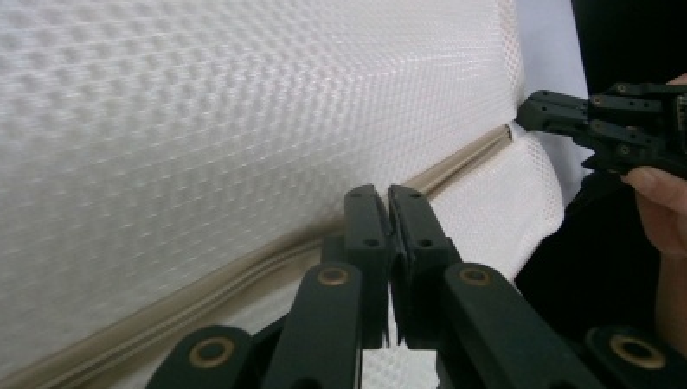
Is the point at <310, 293> less than 100 mm away from where the picture was taken? -> yes
Tell me the distance between the camera and the point at <180, 166>. -> 109 mm
Camera-to-point at <120, 37> range? -> 99 mm
Please determine how far apart the point at <310, 293> and the point at <180, 166> are. -> 65 mm
Which of the two, the point at <573, 185> or the point at <130, 275>, is further from the camera? -> the point at <573, 185>
